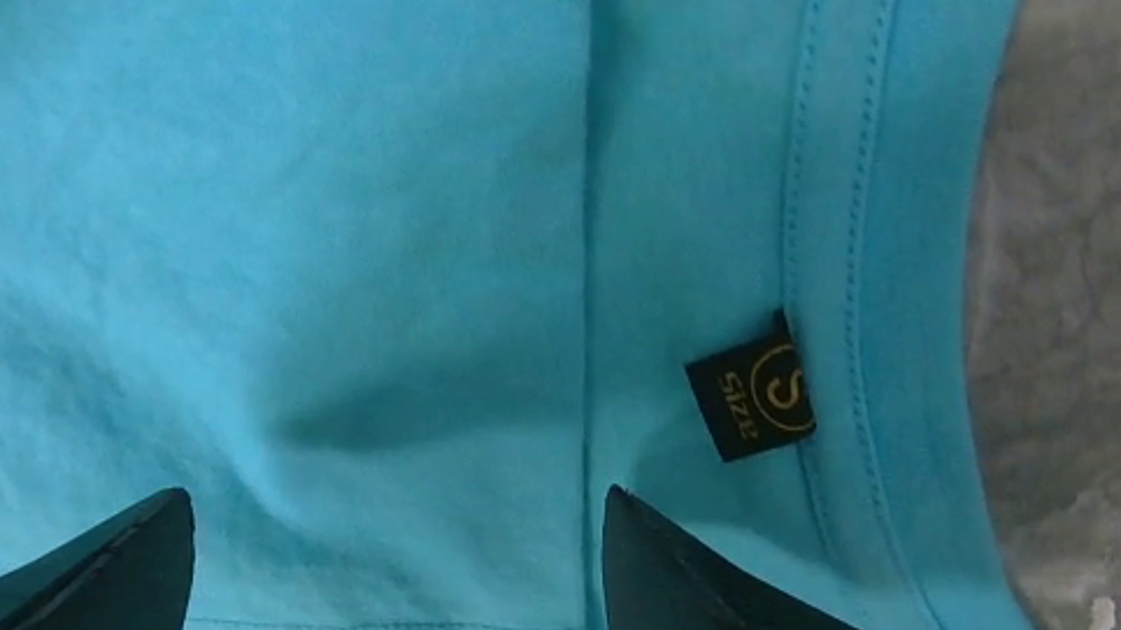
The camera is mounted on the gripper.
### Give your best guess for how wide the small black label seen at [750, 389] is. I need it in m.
0.015 m or so.

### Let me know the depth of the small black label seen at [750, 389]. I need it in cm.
Estimated at 13.6 cm.

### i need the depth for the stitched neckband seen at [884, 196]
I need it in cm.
12.1 cm from the camera.

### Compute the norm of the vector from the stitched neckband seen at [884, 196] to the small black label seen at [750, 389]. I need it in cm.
Best guess: 3.2 cm.

